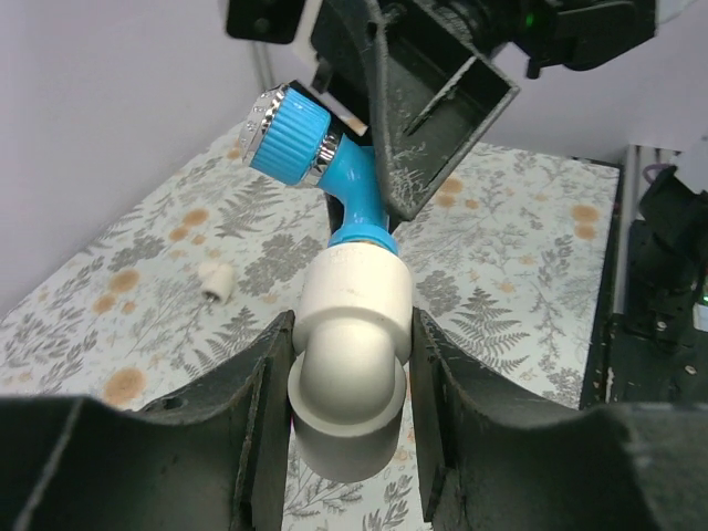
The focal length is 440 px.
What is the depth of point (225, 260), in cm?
62.0
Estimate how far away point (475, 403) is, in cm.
7.9
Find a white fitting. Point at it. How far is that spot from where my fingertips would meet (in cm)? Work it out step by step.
Where the fingertips would meet: pixel (354, 324), depth ≈ 14.9 cm
White fitting: pixel (355, 310), depth ≈ 12.4 cm
Ahead = object depth − fingertip depth = 12.4 − 14.9 = -2.5 cm
Right of the fingertips ≈ 0.1 cm
Down from the fingertips ≈ -0.7 cm
Distance = √(ahead² + right² + down²) = √((-2.5)² + 0.1² + (-0.7)²) = 2.6 cm
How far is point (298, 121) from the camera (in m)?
0.18
